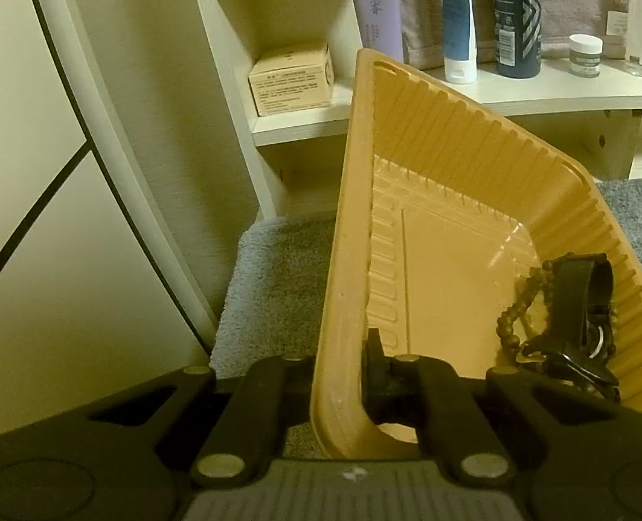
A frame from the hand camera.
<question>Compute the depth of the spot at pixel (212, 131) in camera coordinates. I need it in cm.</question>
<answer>Approx. 44.4cm.</answer>
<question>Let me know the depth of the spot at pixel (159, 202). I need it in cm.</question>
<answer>Approx. 50.5cm.</answer>
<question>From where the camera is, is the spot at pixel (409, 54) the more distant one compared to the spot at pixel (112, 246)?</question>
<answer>No.</answer>
